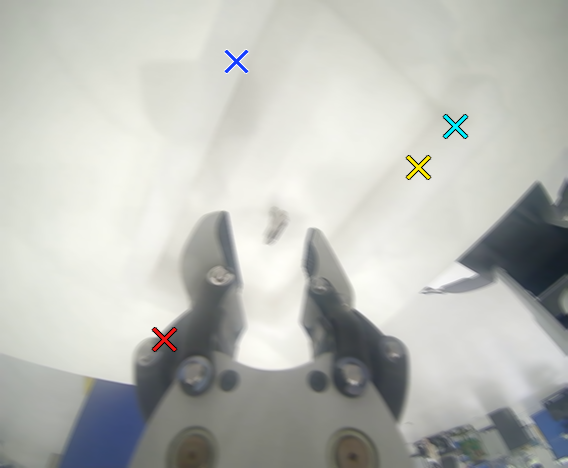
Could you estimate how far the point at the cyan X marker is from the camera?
16.0 cm
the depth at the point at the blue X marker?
12.7 cm
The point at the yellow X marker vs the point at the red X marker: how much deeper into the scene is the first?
10.4 cm
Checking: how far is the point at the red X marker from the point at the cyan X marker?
23.7 cm
